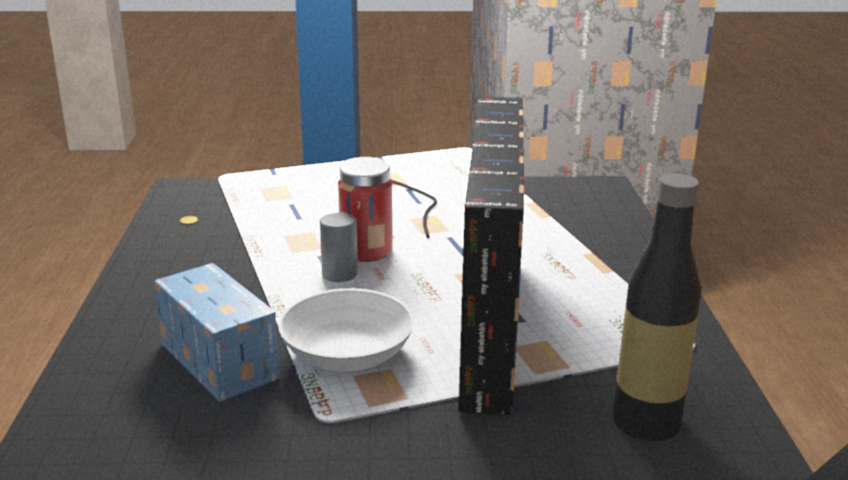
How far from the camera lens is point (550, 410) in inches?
33.66

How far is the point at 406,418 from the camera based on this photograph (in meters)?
0.84

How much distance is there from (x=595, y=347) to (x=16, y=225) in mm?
2268

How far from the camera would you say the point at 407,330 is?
3.029 feet

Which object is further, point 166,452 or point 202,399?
point 202,399

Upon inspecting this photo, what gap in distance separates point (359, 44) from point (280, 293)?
12.689ft

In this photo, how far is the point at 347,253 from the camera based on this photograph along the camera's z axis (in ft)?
3.46

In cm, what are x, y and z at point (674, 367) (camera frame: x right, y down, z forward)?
(20.9, 10.6, 78.5)

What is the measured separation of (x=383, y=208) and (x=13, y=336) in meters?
1.46

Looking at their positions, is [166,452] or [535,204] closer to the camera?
[166,452]

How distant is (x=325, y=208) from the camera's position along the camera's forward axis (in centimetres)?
125.8

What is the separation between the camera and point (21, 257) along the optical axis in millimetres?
2565

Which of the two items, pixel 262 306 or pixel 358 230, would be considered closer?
pixel 262 306

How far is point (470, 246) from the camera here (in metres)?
0.77

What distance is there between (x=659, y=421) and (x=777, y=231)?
2.13 meters

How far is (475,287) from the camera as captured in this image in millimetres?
790

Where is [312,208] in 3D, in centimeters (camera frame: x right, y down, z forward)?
(-14.9, -4.2, 125.8)
